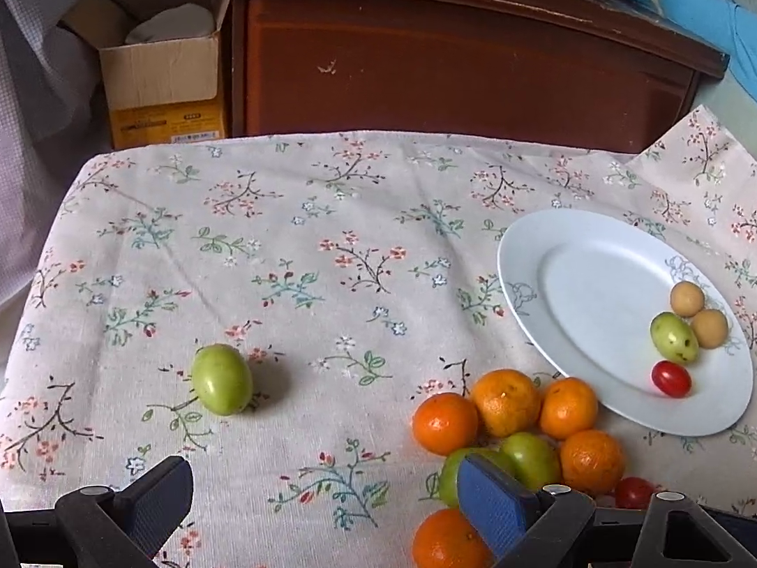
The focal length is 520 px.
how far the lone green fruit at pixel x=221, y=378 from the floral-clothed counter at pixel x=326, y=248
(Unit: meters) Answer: 0.137 m
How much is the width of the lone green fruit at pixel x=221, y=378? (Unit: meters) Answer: 0.028 m
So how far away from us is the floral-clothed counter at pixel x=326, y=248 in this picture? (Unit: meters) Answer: 0.334 m
